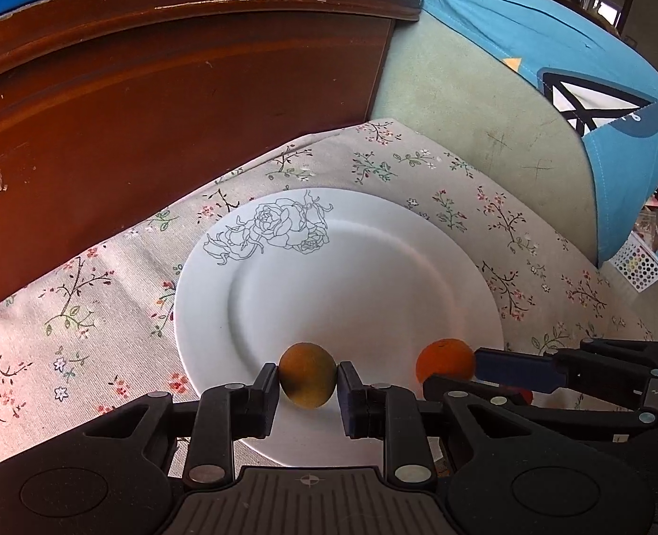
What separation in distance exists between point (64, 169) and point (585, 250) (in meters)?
0.46

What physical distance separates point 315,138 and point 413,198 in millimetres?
114

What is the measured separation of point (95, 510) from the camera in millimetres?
39

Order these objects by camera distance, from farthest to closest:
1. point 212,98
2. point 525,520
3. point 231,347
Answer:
point 212,98 > point 231,347 > point 525,520

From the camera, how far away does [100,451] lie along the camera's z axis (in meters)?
0.06

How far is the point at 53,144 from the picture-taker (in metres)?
0.15

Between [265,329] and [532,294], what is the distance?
21.2cm

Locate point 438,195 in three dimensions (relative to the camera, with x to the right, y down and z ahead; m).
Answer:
(0.102, -0.067, 0.311)

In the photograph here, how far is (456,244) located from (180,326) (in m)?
0.20

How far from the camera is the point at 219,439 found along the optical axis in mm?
71

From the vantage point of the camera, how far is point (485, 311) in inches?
8.73

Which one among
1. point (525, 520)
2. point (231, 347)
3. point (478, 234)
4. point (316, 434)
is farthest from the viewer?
point (478, 234)

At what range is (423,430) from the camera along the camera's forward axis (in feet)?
0.25

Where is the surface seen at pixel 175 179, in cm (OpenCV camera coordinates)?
(-11.8, -7.0, 24.9)

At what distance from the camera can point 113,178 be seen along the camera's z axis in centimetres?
20.3

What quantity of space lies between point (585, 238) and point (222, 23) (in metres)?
0.37

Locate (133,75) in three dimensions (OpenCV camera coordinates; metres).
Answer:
(-0.116, -0.118, 0.165)

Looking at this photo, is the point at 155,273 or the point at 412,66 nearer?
the point at 155,273

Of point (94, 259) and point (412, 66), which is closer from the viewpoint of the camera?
point (94, 259)

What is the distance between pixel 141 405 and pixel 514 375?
0.574 feet

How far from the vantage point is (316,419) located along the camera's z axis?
0.16 meters

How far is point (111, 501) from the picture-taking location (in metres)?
0.04
